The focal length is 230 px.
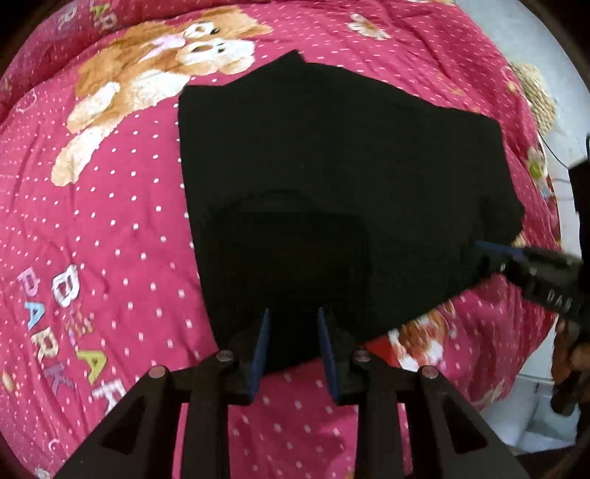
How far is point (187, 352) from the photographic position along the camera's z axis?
0.379 feet

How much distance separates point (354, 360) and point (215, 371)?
0.05 metres

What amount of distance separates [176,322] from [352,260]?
0.368 feet

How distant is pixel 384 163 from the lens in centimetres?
14.6

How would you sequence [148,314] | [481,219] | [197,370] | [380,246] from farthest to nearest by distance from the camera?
[481,219], [380,246], [148,314], [197,370]

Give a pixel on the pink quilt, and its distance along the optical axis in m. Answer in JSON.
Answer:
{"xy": [111, 221], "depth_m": 0.113}

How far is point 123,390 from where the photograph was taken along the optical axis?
98 mm

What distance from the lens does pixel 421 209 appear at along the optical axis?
5.82 inches

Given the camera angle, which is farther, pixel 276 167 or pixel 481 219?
pixel 481 219

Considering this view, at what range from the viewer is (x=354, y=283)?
0.13 metres

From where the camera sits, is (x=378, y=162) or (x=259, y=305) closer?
(x=259, y=305)

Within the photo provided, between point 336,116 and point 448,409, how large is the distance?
0.18 metres

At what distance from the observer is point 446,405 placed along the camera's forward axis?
48mm

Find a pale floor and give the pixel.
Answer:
(534, 434)

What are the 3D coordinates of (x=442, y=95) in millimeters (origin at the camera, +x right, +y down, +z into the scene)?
(205, -214, 201)

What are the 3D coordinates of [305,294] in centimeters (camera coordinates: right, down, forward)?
(0.8, 2.4, 12.7)

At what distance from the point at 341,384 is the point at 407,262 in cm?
10.4

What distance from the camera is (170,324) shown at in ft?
0.38

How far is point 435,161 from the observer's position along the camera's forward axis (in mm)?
159
